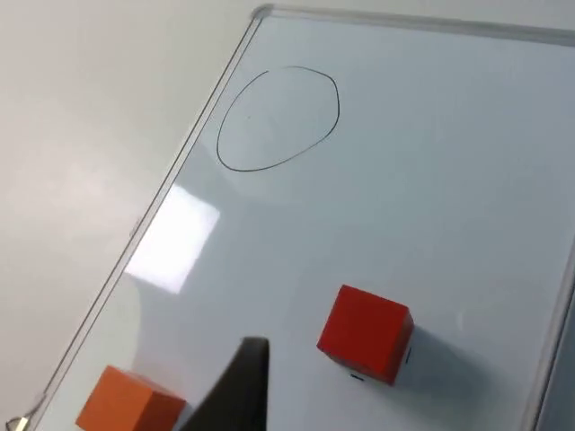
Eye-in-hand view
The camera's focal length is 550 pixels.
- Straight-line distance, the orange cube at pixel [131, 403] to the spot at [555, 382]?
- 29.8 cm
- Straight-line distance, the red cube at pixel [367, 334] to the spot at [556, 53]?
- 31.4 cm
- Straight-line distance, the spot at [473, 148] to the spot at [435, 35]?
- 14.0 cm
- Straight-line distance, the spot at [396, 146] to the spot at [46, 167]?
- 40.7 cm
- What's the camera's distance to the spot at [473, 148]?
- 46.9 cm
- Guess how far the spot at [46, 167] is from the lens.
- 64.3 cm
